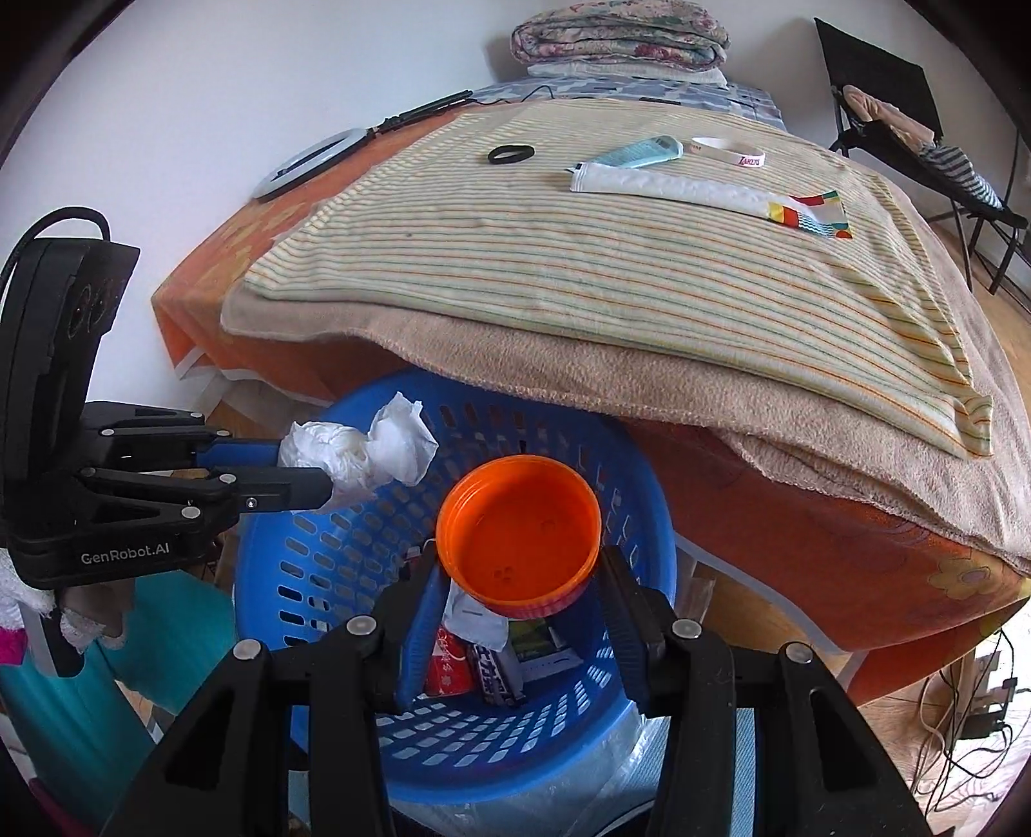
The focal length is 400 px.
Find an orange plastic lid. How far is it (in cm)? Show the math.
Pixel: (519, 532)
Edge pixels: (452, 488), (590, 577)
Size in the image = √((590 − 452)² + (577 − 488)²) = 164 px
Physical size ≈ 4.5 cm
Distance = focal length × physical size ÷ size in the image = 400 × 4.5 ÷ 164 = 11.0 cm
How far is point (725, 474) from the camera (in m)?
0.171
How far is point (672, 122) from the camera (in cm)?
30.4
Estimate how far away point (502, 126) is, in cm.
33.3
